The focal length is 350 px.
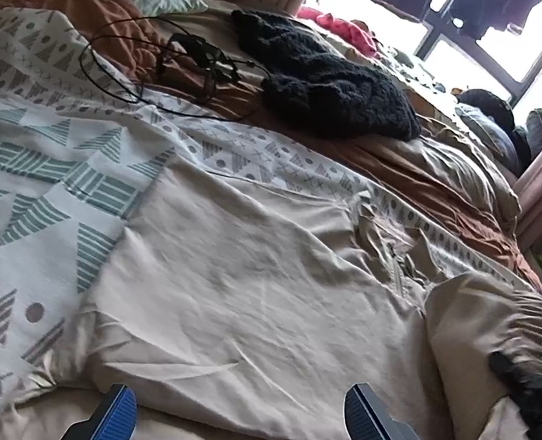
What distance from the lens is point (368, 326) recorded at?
340 mm

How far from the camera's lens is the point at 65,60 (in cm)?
45.7

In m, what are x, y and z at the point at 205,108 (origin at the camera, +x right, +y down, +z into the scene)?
(-0.111, -0.204, 0.592)

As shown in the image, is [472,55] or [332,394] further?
[472,55]

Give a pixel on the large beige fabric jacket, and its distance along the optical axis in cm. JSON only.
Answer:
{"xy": [252, 294], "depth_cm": 30.3}

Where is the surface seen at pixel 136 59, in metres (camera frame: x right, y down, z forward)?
(-0.247, -0.328, 0.588)

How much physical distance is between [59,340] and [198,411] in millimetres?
106

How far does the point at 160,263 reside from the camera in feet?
0.908

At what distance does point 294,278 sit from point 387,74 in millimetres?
1290

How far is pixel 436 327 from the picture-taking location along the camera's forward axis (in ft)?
1.135

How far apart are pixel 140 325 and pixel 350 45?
58.50 inches

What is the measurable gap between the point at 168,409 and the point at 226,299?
116 millimetres

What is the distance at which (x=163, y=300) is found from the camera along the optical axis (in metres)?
0.248

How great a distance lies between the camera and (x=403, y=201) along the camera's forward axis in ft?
2.043

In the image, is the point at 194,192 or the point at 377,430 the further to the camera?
the point at 194,192

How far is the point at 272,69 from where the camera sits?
31.10 inches

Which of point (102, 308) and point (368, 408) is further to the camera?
point (102, 308)

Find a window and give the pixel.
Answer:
(513, 38)

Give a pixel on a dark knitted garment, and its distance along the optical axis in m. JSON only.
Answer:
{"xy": [325, 76], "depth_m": 0.756}

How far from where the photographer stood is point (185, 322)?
0.800 ft
